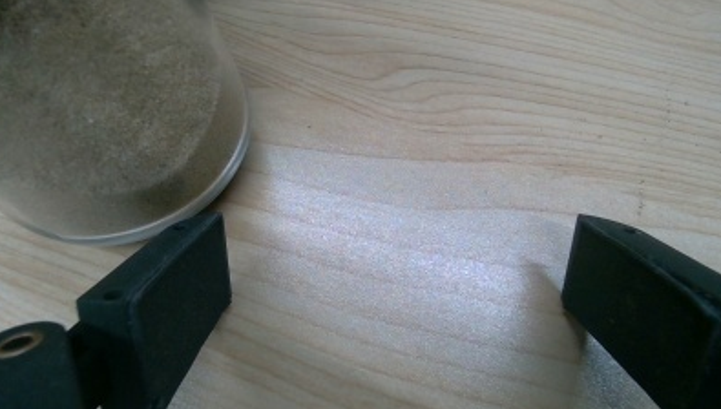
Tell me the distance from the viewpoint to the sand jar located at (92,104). 9.2 cm
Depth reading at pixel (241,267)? 13.5 cm
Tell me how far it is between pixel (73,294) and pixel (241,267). 5.7 cm
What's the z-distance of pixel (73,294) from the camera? 13.3 cm
